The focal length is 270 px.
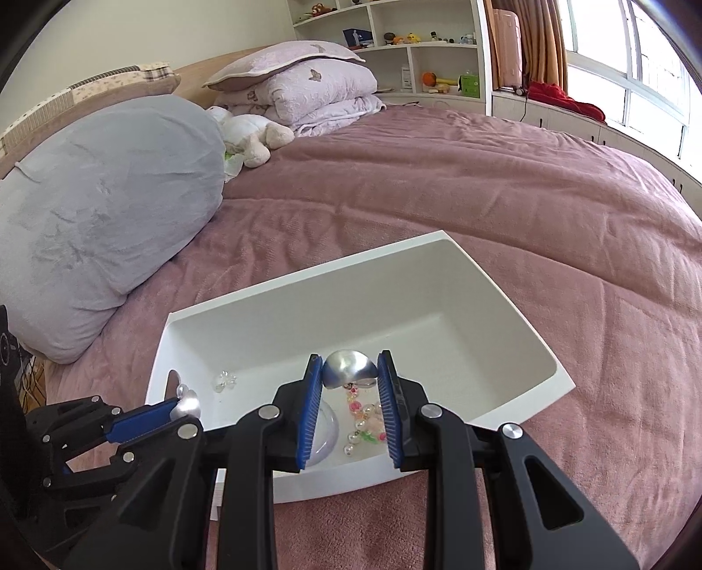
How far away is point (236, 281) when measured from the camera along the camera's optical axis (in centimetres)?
39.1

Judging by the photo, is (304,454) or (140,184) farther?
(140,184)

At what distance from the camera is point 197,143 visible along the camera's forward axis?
0.394 metres

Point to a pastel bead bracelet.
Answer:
(363,417)

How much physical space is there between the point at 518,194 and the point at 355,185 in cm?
30.2

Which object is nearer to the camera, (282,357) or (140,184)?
(282,357)

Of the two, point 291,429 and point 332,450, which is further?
point 332,450

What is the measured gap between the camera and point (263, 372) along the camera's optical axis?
277 millimetres

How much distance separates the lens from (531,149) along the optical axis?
1.884ft

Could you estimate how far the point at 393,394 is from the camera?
89 mm

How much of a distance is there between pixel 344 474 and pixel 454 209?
387mm

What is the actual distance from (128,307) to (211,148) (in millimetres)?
351

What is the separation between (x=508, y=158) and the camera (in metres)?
0.449

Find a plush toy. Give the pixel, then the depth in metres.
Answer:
(250, 134), 0.705 metres

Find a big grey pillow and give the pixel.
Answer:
[101, 228]

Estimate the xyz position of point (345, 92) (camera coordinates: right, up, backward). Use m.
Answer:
(-0.022, 0.794, -0.863)

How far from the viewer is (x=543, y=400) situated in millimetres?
109

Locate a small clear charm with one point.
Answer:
(224, 379)

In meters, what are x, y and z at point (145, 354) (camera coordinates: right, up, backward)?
(-0.297, -0.090, -0.301)

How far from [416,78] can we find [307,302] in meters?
1.424

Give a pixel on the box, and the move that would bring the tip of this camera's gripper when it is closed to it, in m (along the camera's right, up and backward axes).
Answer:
(307, 284), offset (-0.038, 0.042, -0.100)

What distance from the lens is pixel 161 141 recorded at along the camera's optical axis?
1.096ft
